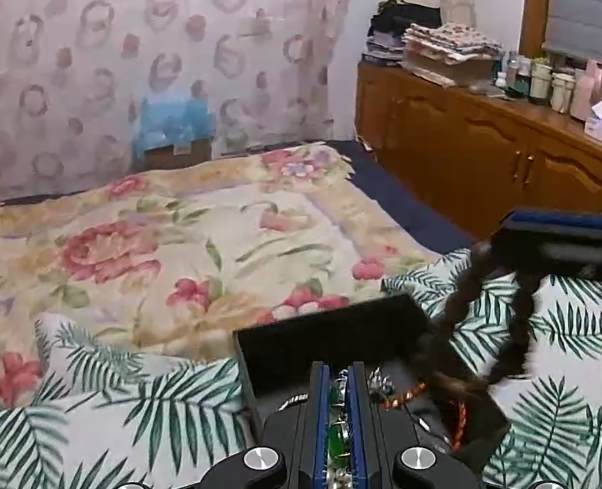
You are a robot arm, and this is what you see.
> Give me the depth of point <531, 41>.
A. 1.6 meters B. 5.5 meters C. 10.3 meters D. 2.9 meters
A.
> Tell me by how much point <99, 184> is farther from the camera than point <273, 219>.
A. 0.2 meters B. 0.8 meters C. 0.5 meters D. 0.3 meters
B.
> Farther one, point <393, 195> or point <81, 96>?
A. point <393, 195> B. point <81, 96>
B.
